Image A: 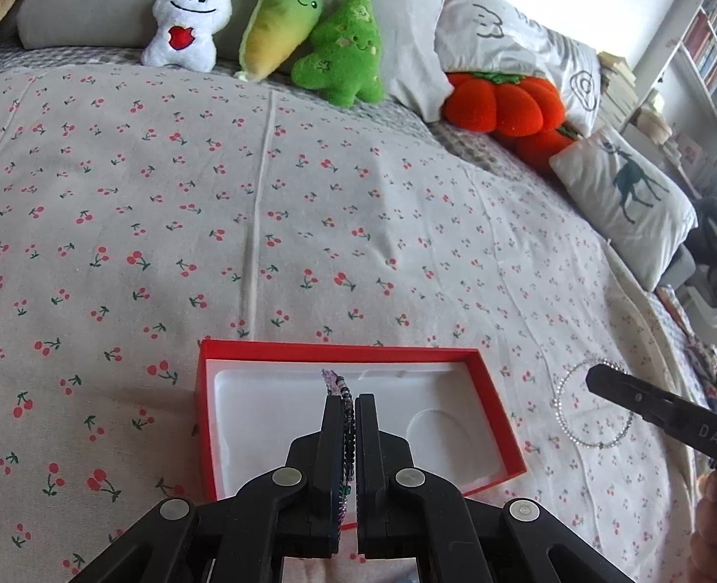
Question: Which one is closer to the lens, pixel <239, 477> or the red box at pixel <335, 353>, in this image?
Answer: Pixel <239, 477>

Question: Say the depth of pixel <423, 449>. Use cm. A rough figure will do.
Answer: 20 cm

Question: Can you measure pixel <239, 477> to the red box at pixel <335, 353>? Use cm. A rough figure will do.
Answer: 8 cm

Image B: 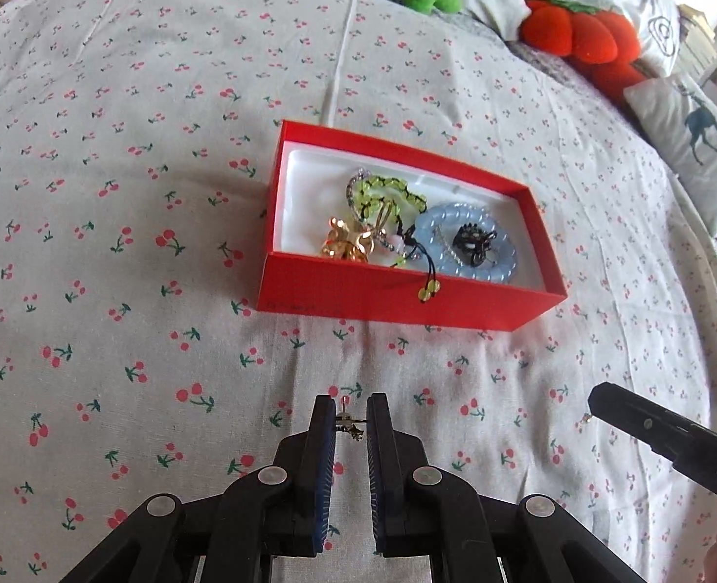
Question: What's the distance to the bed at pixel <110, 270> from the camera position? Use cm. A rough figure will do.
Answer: 17 cm

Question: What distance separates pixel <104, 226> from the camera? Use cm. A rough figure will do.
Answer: 17 cm

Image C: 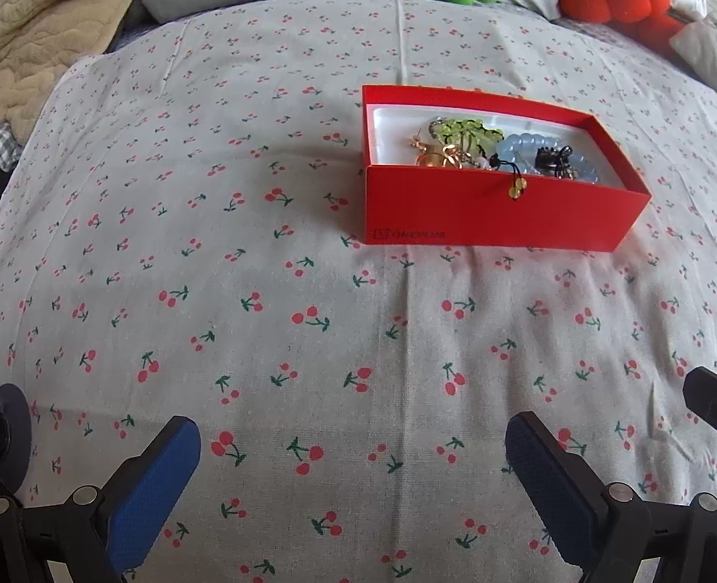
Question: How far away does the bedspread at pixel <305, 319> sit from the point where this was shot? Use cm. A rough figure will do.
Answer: 18 cm

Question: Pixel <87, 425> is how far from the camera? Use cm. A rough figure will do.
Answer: 15 cm

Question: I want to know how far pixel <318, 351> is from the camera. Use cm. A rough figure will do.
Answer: 17 cm

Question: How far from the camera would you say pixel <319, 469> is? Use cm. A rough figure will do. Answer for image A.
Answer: 8 cm

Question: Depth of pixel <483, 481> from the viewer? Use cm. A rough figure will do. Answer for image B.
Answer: 18 cm

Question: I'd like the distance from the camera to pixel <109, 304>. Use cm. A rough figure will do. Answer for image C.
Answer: 19 cm

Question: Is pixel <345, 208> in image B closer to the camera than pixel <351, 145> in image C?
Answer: Yes

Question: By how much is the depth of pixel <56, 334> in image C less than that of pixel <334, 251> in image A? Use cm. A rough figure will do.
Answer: 13 cm

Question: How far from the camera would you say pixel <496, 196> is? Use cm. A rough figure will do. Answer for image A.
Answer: 52 cm

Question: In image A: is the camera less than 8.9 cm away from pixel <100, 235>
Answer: No

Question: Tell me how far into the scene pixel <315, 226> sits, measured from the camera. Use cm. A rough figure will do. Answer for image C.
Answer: 21 cm

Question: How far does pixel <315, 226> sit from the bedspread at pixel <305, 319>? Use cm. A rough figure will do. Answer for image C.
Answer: 6 cm

